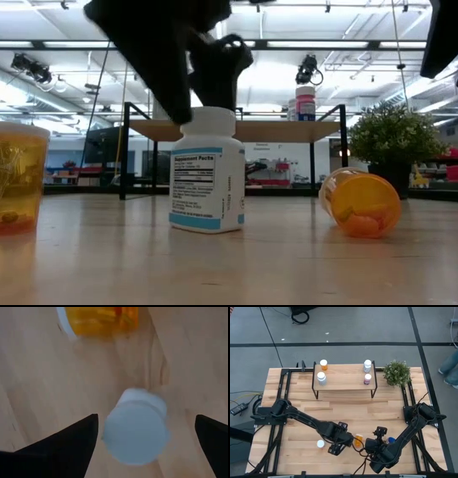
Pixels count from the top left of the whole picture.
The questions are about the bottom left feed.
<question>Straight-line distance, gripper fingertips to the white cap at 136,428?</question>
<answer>0.019 m</answer>
